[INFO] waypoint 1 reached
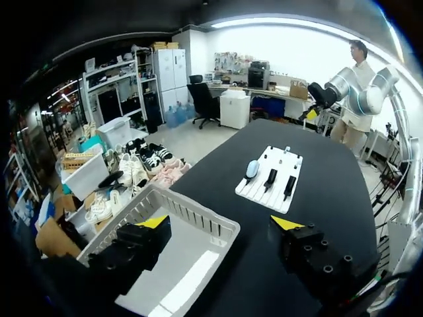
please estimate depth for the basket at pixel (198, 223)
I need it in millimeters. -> Approximately 291 mm
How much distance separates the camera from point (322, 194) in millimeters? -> Approximately 355 mm
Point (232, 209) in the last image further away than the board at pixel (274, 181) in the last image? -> No
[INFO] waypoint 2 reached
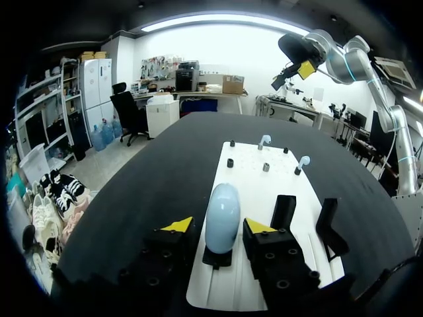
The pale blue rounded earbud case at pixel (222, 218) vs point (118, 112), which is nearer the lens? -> The pale blue rounded earbud case at pixel (222, 218)
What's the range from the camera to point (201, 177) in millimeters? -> Approximately 217 mm
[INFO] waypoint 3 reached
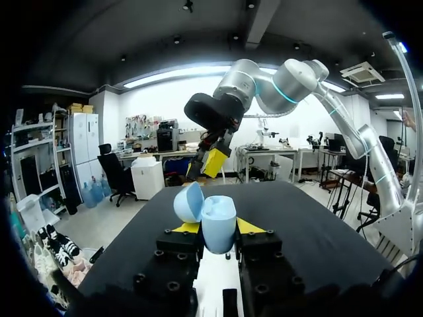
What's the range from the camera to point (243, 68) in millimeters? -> Approximately 305 mm
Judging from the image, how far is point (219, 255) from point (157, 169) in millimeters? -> Approximately 2201 mm
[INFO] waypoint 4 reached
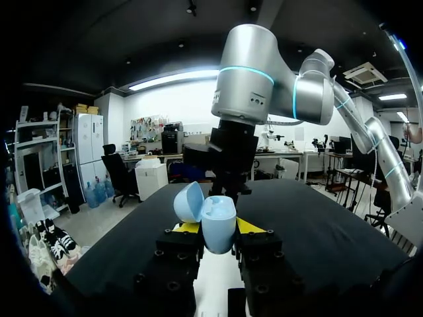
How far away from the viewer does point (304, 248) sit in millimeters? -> Approximately 207 mm
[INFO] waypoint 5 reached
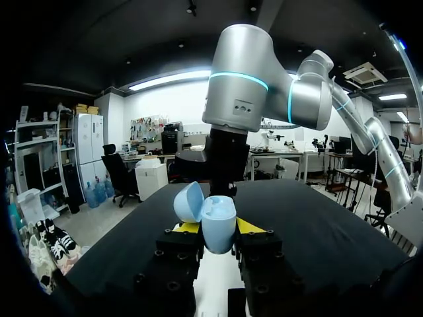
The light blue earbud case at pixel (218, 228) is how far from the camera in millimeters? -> Approximately 90 mm
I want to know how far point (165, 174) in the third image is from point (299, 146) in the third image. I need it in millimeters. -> Approximately 2829 mm
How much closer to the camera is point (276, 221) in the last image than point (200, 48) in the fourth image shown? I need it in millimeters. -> 1909 mm
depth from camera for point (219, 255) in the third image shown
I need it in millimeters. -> Approximately 258 mm
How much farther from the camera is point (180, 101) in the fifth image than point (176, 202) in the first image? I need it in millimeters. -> 2666 mm
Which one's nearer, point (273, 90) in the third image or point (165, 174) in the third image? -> Point (273, 90) in the third image
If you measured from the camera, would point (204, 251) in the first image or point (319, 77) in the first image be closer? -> Point (204, 251) in the first image
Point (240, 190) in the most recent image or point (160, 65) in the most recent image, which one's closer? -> Point (240, 190) in the most recent image
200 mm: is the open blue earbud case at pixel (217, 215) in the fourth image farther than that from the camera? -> No
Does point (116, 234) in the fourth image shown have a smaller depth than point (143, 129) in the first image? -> Yes
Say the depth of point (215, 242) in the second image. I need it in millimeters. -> Approximately 85 mm
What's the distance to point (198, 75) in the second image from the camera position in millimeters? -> Approximately 2299 mm
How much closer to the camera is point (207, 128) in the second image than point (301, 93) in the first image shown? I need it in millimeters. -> 1539 mm
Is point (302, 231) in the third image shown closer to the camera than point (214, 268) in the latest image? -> No
